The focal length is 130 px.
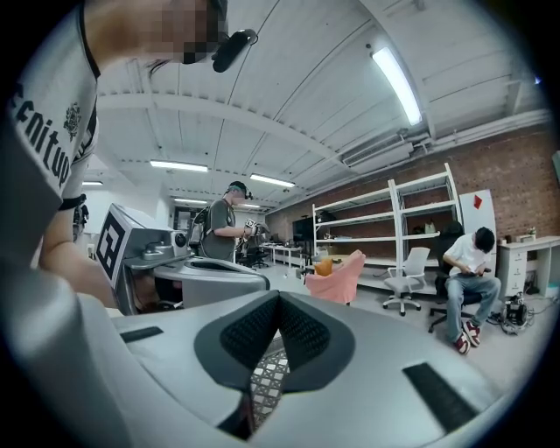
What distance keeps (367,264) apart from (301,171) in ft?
8.370

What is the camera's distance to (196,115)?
1303 millimetres

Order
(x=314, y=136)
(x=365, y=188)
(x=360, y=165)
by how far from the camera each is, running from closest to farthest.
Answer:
(x=314, y=136), (x=360, y=165), (x=365, y=188)

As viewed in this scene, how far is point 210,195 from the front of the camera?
14.017 ft

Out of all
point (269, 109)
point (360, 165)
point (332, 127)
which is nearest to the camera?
point (269, 109)

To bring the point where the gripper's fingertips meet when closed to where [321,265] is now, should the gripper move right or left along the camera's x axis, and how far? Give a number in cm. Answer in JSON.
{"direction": "right", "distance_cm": 47.4}

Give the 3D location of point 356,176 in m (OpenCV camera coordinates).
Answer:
(1.679, -1.035, 2.625)

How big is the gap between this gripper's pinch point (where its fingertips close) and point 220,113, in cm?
194.4

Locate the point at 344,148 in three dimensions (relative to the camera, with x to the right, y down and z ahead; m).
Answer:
(1.164, -1.373, 2.115)

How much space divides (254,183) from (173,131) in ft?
7.705

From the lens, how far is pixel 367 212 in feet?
8.096

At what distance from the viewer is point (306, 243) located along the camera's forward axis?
3796mm

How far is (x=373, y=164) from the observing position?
2113 millimetres

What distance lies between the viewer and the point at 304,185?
3734 millimetres

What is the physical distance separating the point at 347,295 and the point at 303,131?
7.440 feet

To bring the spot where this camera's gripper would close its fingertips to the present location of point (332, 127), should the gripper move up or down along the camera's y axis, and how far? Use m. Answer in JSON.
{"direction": "up", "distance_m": 1.488}

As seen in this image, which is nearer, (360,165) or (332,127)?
(332,127)

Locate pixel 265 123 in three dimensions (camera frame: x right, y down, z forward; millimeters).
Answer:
(-210, -1340, 1540)

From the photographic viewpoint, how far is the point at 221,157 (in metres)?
2.341

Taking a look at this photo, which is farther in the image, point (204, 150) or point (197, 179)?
point (197, 179)

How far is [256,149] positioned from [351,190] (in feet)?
7.396

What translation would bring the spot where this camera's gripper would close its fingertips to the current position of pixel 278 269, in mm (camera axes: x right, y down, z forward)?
(-66, 1387, 3794)

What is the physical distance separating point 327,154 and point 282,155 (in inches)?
33.72

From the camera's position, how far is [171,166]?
184.0 cm

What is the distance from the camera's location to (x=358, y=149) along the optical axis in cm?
196.9

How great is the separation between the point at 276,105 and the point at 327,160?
1.328 metres

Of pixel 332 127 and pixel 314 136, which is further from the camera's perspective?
pixel 314 136
